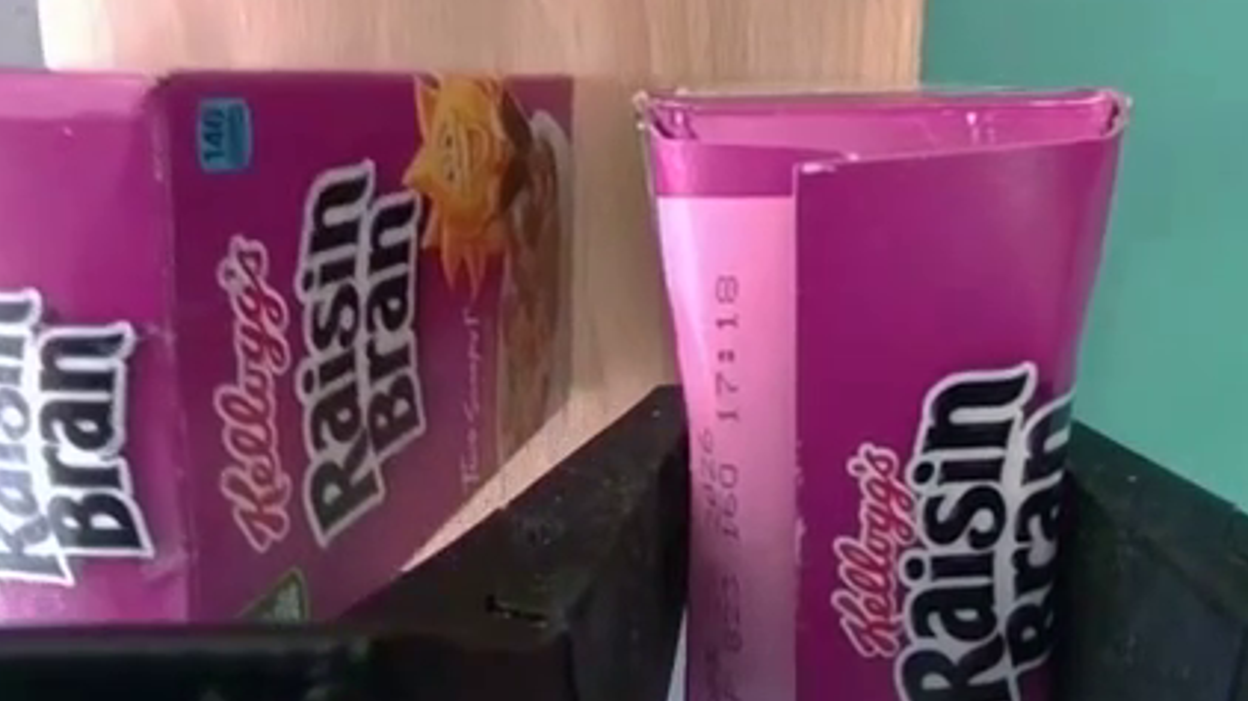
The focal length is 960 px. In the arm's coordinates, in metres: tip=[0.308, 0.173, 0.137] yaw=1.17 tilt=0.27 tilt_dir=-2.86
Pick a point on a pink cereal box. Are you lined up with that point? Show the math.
Pink cereal box: pixel (900, 430)
Spot straight below the gripper: (841, 427)
Gap right in the picture ≈ 0.008 m
Gap up in the picture ≈ 0.010 m
Picture right, in the arm's axes = (cos(yaw), sin(yaw)) = (cos(1.17), sin(1.17)) = (0.390, 0.921)
Picture up, in the arm's axes = (-sin(yaw), cos(yaw)) = (-0.921, 0.390)
Move = gap right * picture right + gap up * picture up = 0.008 * (0.390, 0.921) + 0.010 * (-0.921, 0.390) = (-0.006, 0.011) m
Goal = tip + move = (0.308, 0.173) + (-0.006, 0.011) = (0.302, 0.184) m
Length of the move = sqrt((-0.006)^2 + 0.011^2) = 0.013 m
Lined up (within 0.02 m)? 0.013 < 0.02, so yes
